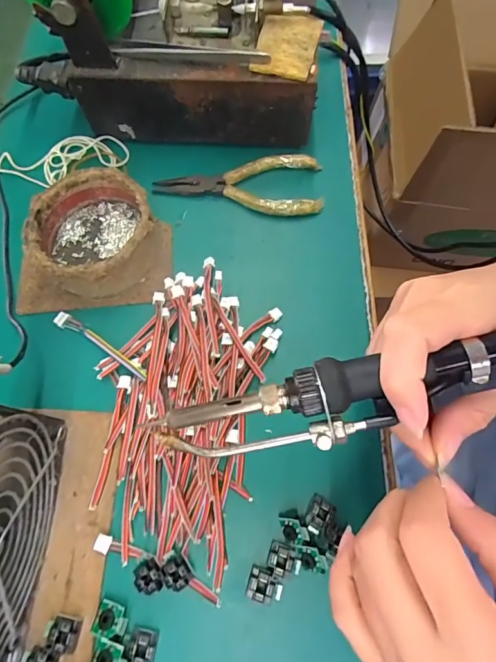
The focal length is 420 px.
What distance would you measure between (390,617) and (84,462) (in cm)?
18.2

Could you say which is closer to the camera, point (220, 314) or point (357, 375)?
point (357, 375)

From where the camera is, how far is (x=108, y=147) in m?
0.334

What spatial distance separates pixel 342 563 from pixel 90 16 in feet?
1.092

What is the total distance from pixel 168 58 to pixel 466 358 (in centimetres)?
26.7

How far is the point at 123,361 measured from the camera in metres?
0.273

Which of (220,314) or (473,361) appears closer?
(473,361)

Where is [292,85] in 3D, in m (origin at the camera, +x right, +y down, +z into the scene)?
(0.031, -0.171, 0.270)

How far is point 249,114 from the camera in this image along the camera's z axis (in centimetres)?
29.8

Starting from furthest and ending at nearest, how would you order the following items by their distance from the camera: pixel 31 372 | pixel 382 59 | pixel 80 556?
pixel 382 59
pixel 31 372
pixel 80 556

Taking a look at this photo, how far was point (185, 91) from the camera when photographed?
0.914ft

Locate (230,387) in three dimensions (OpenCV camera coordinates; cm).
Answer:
(-1.1, 3.3, 26.9)

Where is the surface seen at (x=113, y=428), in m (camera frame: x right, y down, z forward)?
(-0.084, 0.058, 0.269)

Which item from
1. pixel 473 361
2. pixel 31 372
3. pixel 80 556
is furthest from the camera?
pixel 31 372

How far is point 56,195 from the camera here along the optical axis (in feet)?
0.934

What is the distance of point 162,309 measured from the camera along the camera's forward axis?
0.944 ft

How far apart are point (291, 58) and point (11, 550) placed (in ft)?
1.080

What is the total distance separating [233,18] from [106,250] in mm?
198

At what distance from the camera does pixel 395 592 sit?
0.167 m

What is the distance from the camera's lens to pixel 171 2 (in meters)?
0.266

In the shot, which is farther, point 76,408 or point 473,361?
point 76,408

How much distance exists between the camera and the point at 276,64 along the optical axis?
10.40 inches

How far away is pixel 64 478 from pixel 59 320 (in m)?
0.101
